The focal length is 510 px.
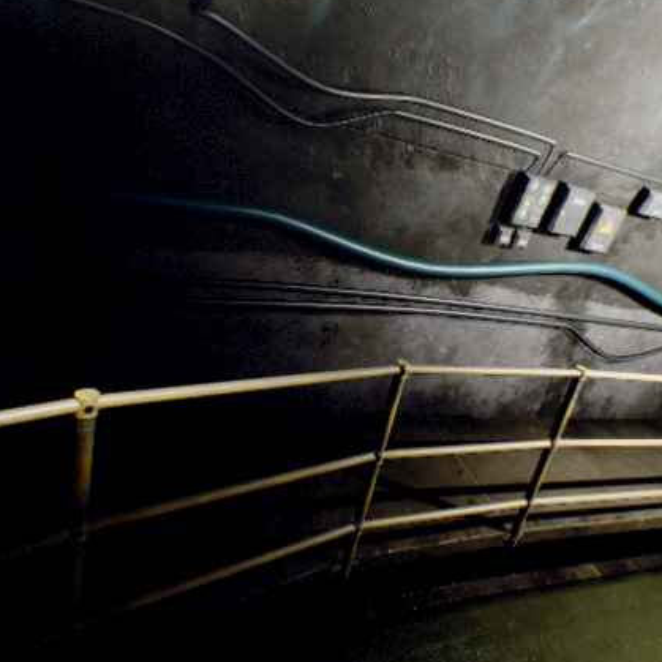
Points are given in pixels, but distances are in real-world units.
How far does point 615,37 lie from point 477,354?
2.60 m

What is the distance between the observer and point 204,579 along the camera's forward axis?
7.66 ft

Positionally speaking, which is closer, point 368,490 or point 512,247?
point 368,490

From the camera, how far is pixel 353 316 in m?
3.87

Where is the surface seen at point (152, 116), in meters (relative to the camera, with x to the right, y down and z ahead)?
(-0.89, -1.10, 2.63)

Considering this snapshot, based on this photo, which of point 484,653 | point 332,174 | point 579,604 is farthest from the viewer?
point 579,604

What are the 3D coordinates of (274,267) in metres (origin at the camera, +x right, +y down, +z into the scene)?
(-0.36, -0.43, 3.42)

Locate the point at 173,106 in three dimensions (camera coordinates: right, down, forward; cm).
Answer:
(-79, -115, 264)

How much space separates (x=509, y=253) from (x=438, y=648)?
9.67 feet

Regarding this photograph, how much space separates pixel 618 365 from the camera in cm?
498

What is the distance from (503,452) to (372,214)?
2.33m

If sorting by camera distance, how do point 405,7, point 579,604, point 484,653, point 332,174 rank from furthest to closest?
point 579,604 → point 484,653 → point 332,174 → point 405,7

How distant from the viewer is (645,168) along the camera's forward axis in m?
3.79

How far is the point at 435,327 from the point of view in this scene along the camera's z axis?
416 centimetres

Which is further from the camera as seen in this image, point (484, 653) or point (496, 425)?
point (496, 425)

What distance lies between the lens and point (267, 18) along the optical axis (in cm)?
250

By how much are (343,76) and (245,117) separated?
615mm

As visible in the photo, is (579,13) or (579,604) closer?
(579,13)

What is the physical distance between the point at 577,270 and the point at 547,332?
68cm

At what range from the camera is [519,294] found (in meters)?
4.25

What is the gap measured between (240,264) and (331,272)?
668mm

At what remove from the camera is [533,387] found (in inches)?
188

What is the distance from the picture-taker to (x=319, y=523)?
313cm
